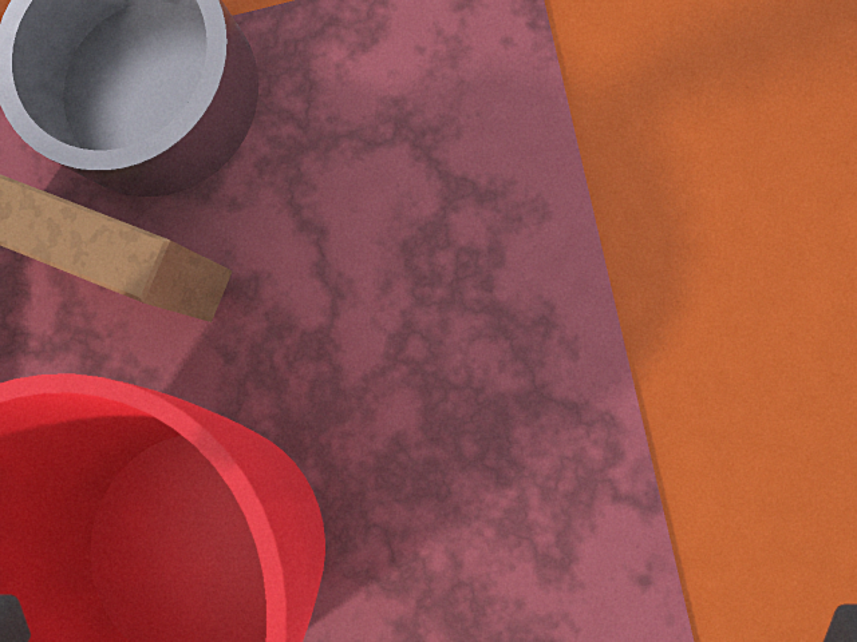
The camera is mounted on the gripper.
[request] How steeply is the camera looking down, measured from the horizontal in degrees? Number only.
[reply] 81
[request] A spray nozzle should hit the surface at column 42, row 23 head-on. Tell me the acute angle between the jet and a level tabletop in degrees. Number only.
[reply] 1
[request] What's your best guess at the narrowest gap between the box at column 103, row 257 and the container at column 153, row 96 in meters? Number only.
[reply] 0.008
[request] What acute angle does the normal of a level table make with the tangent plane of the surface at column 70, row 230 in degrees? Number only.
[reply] 90
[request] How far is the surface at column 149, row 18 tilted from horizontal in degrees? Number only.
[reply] 0
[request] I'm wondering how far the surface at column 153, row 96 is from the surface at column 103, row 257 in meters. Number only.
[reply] 0.060
